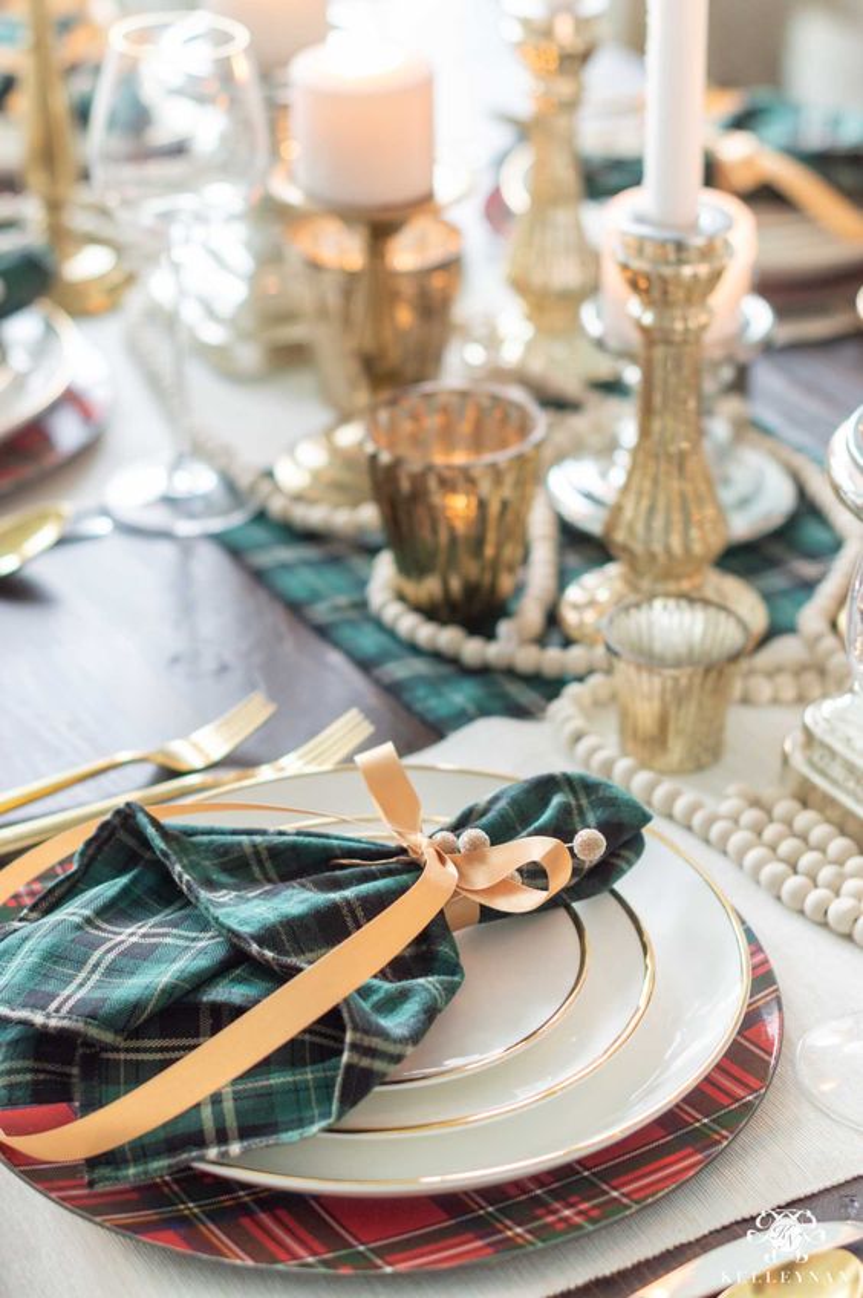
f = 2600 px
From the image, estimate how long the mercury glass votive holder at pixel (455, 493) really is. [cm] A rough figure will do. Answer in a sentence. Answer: Judging from the image, the mercury glass votive holder at pixel (455, 493) is about 11 centimetres long.
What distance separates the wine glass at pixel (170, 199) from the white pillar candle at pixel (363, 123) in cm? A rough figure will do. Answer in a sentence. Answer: The direct distance between the wine glass at pixel (170, 199) and the white pillar candle at pixel (363, 123) works out to 10 centimetres.
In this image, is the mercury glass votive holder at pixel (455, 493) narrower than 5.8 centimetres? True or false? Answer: false
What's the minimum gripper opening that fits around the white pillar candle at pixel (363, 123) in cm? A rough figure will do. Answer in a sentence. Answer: The physical width of the white pillar candle at pixel (363, 123) comes out to 7 centimetres.
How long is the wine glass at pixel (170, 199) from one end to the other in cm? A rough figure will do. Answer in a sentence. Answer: End to end, the wine glass at pixel (170, 199) spans about 25 centimetres.
